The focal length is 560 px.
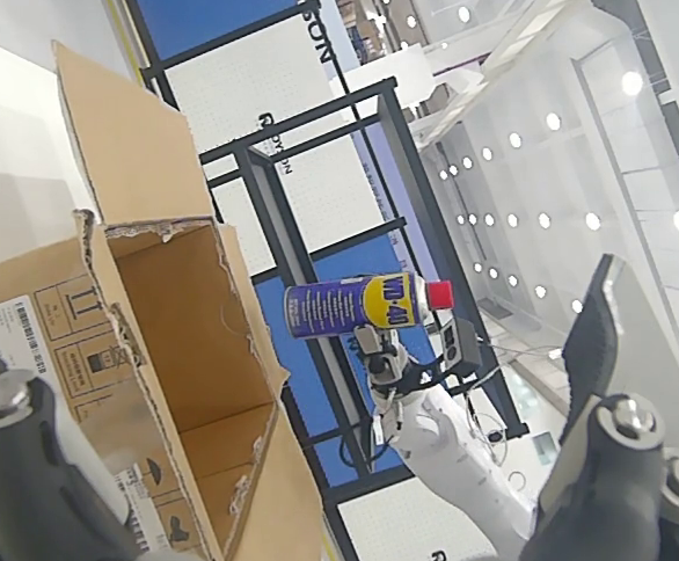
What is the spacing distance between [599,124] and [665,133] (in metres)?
0.641

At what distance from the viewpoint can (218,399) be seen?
0.601 metres

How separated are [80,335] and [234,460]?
0.245 meters

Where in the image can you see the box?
(168,359)

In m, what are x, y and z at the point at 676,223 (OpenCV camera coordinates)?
(3.131, -0.529, 5.103)

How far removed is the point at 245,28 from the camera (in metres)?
3.251

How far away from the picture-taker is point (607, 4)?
4.942 metres

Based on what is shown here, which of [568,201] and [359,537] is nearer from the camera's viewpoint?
[359,537]

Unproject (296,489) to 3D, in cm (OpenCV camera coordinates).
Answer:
(-4.3, 20.8, 56.6)

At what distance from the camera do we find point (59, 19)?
2.387 metres

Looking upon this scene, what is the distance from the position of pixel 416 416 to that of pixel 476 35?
218.76 inches

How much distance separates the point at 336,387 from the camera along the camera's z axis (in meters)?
1.212

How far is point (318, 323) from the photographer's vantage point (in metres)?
0.653

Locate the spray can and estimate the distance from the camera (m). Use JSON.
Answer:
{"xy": [367, 303], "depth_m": 0.646}

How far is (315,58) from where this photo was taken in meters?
3.247

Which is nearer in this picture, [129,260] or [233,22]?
[129,260]

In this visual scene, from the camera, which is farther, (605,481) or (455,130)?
(455,130)

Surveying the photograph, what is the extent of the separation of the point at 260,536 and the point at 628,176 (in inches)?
231.70

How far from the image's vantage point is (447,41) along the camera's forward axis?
544.0 cm
